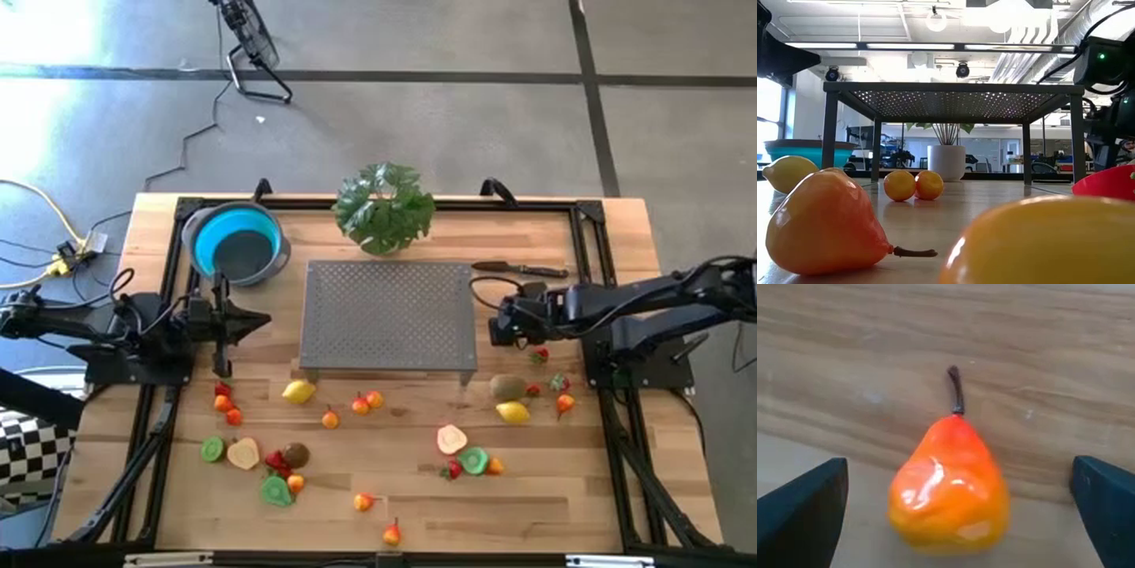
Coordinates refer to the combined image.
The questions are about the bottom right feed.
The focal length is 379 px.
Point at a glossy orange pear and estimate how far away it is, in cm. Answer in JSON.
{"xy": [948, 485], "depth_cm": 9.6}
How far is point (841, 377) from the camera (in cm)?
11.9
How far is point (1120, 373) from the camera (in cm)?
10.8
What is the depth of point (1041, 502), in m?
0.12
